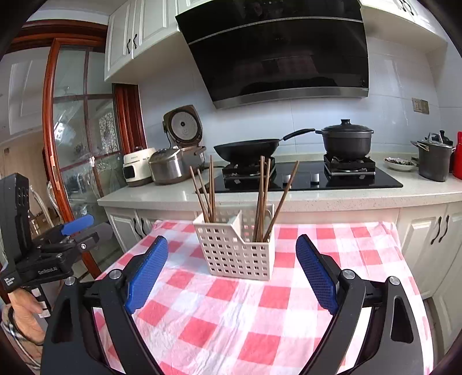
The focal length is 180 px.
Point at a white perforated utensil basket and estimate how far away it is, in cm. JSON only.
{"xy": [228, 250], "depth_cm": 33.9}
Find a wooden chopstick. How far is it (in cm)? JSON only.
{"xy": [296, 167], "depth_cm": 30.3}
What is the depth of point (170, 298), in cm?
32.4
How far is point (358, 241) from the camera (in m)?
0.384
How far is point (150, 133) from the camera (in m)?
1.339
